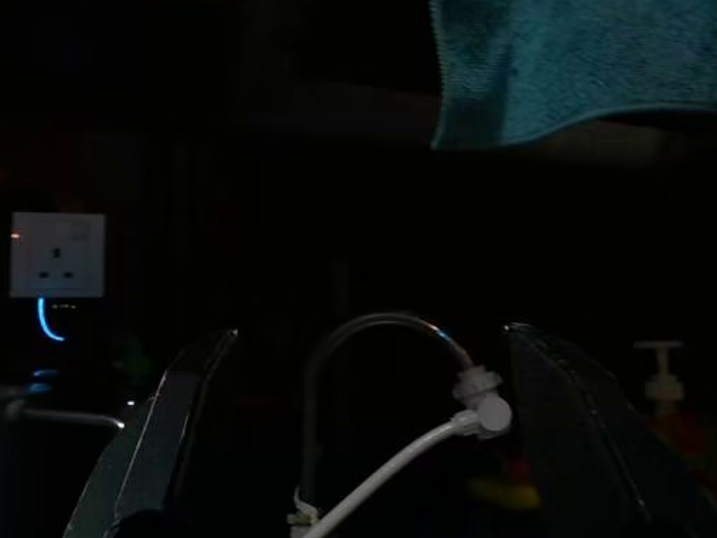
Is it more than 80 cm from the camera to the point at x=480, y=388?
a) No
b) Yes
a
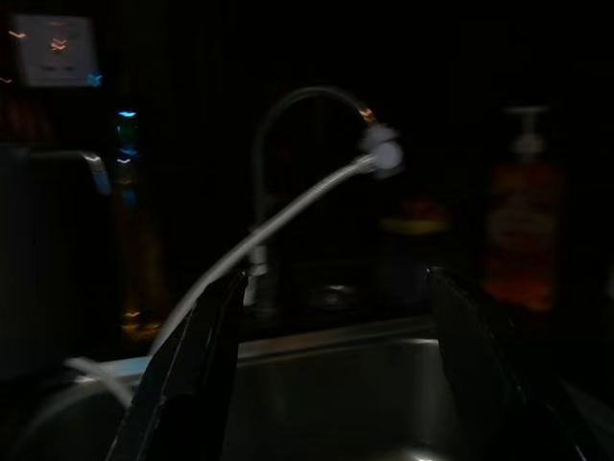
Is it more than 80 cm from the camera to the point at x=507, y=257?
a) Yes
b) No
b
